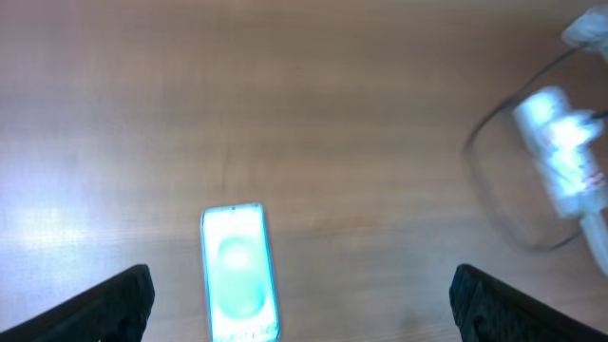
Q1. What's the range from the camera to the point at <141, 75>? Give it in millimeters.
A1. 392 millimeters

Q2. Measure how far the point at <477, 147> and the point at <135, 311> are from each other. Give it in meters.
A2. 0.512 meters

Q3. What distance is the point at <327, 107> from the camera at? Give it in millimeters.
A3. 440 millimeters

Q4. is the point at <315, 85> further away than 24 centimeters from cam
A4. yes

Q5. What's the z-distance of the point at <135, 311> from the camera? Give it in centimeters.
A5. 8.5 centimeters

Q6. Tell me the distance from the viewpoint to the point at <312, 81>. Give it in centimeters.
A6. 44.9 centimeters

